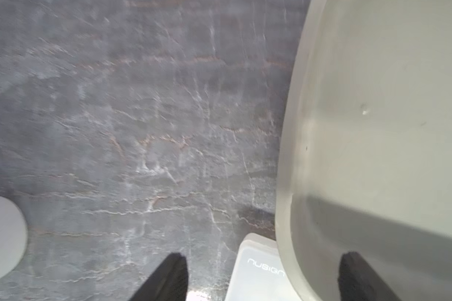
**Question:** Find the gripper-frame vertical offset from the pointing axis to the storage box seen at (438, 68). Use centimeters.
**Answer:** Shift 3.7 centimeters up.

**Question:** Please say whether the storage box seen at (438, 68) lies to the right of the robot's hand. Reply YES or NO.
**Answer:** YES

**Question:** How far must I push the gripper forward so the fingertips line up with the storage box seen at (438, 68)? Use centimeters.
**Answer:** About 13.0 centimeters along the axis.

